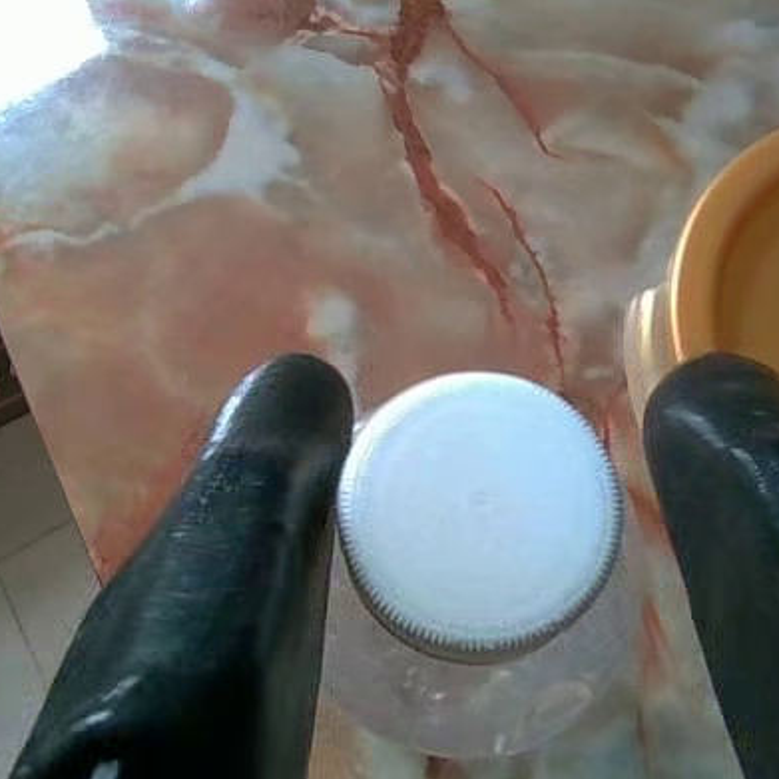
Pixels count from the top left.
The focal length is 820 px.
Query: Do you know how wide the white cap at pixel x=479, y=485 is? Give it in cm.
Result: 3.2 centimetres
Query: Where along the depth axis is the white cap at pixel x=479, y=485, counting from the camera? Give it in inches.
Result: 3.7 inches
